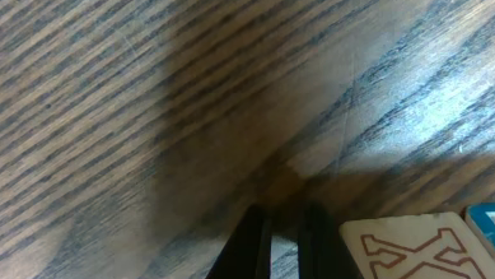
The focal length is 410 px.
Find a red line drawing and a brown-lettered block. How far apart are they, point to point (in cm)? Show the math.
Red line drawing: at (443, 247), depth ≈ 8.6 cm
Brown-lettered block: at (428, 268), depth ≈ 8.2 cm
Difference in the image plane ≈ 0.5 cm
Depth difference = 8.6 - 8.2 = 0.4 cm
Straight-line distance = √(difference in the image plane² + depth difference²) = √(0.5² + 0.4²) = 0.6 cm
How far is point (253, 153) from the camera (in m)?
0.09
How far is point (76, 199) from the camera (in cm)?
9.4
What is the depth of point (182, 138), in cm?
9.0
